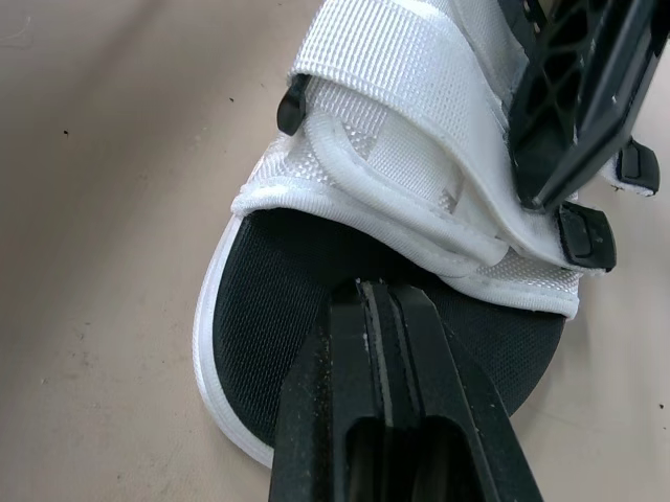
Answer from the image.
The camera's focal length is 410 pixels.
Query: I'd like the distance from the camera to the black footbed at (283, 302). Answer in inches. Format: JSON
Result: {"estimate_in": 4}
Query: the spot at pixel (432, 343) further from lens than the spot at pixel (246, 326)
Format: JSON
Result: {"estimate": false}
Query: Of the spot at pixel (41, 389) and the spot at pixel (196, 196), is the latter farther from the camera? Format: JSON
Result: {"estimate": true}
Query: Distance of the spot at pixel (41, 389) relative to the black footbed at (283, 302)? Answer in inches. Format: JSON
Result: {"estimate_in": 2}
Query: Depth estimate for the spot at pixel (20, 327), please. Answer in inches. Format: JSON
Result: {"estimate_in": 4}
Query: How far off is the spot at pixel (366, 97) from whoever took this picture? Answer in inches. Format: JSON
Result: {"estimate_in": 3}
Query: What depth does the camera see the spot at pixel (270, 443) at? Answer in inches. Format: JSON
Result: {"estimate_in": 4}
